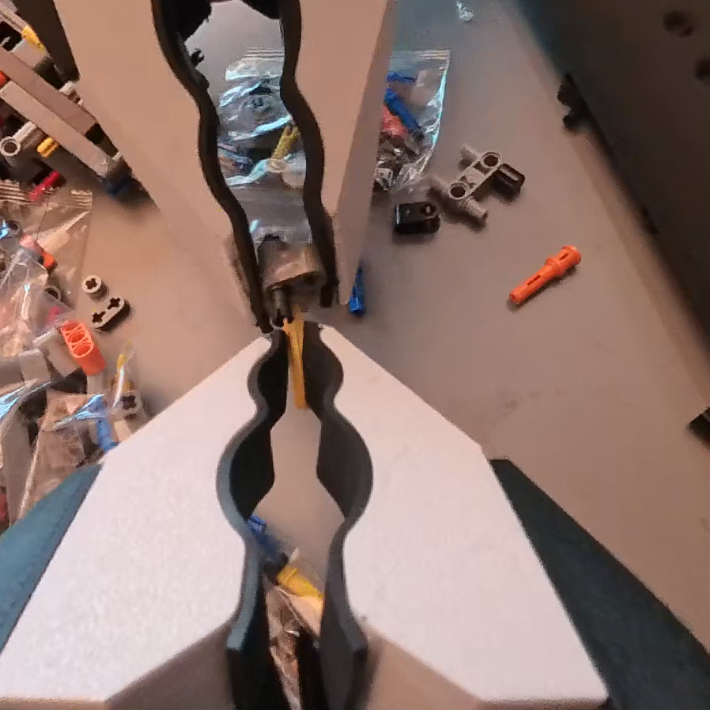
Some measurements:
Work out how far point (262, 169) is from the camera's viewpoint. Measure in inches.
9.3
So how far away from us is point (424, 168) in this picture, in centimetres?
23.2
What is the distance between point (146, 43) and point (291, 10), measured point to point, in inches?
1.2
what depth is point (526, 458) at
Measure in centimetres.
19.1
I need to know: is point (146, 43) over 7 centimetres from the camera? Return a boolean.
true
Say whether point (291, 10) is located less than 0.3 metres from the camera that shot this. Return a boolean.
true
